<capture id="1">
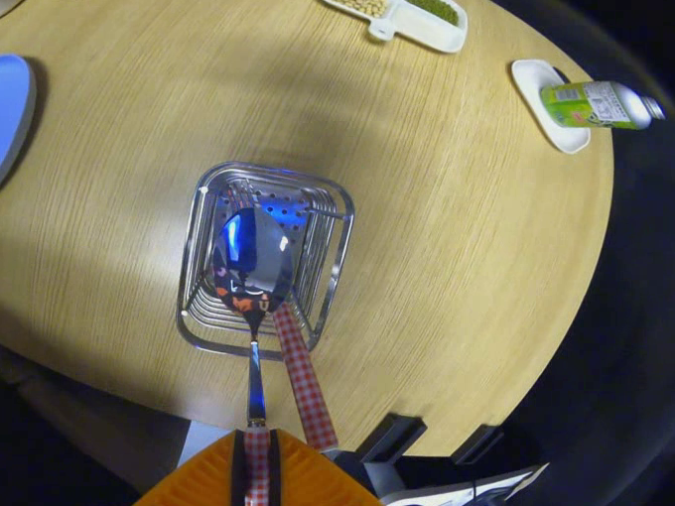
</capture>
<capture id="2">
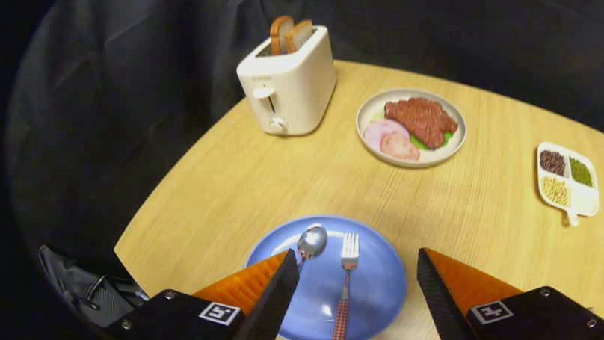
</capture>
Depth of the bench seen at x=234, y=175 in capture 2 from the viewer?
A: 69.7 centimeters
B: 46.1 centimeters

B

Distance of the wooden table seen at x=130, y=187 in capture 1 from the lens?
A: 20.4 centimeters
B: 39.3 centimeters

A

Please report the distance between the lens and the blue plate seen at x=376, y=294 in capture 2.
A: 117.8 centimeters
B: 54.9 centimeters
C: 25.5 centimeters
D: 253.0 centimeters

C

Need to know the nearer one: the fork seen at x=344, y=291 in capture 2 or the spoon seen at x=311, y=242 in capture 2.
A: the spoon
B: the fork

B

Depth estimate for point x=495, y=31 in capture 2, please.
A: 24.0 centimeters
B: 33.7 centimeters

B

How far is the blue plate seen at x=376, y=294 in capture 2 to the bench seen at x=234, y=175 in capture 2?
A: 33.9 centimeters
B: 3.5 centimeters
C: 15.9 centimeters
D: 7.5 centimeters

A

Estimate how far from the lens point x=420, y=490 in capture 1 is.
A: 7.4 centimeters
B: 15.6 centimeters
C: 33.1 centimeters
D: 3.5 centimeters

C

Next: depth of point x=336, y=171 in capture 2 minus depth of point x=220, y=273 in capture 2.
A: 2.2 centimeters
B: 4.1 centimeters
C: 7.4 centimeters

C

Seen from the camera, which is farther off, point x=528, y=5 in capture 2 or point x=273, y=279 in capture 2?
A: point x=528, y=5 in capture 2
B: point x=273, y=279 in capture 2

A

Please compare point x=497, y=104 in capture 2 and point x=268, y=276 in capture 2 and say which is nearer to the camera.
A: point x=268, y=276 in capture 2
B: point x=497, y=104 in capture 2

A

